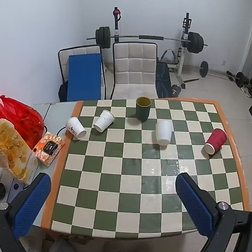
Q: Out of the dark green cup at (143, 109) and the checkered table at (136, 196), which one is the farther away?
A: the dark green cup
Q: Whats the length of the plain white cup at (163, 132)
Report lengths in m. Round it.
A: 0.11 m
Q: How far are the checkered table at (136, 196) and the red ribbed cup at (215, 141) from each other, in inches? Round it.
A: 16 in
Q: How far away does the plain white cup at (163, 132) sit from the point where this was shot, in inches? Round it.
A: 24 in
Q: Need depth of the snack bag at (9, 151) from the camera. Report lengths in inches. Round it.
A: 17 in
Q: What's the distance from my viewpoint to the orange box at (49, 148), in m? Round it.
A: 0.61 m
